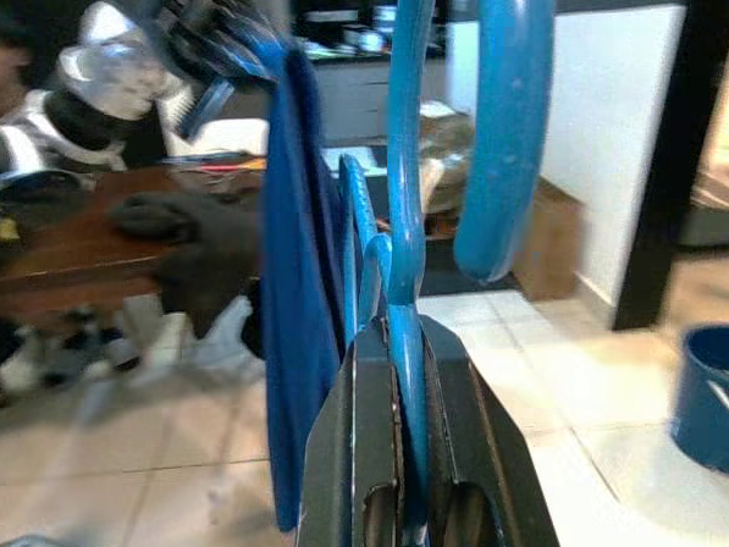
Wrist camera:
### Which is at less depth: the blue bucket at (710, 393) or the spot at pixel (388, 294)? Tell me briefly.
The spot at pixel (388, 294), I think.

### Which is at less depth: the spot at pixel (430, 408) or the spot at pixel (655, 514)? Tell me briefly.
The spot at pixel (430, 408), I think.

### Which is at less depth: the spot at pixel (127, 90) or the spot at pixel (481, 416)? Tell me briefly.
The spot at pixel (481, 416), I think.

